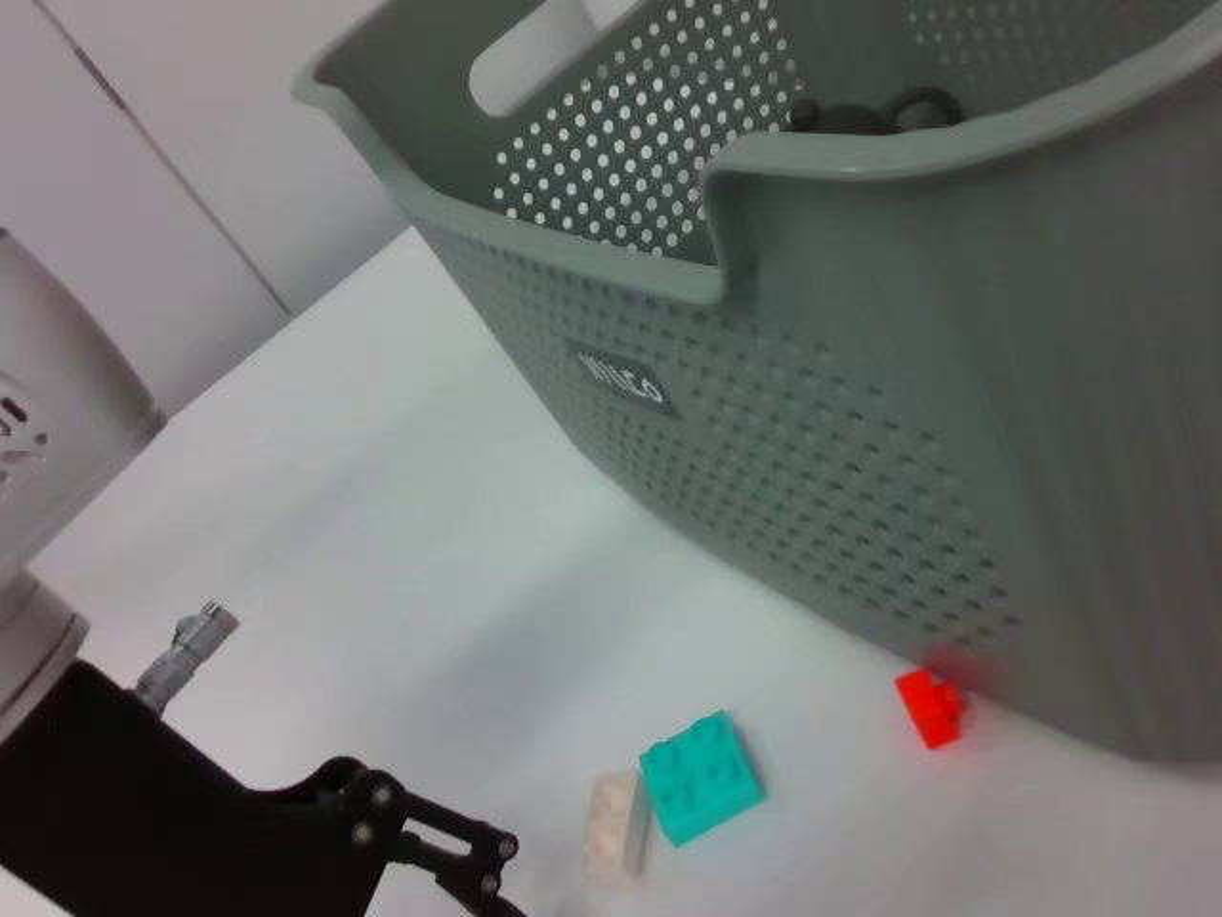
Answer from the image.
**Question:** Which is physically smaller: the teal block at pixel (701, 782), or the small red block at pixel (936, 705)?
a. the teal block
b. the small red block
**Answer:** b. the small red block

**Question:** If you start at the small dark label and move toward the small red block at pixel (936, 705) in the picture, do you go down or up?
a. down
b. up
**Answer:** a. down

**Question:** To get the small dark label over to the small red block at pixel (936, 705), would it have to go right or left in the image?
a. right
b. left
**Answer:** a. right

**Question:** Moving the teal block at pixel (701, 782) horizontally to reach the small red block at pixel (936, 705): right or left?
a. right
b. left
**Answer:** a. right

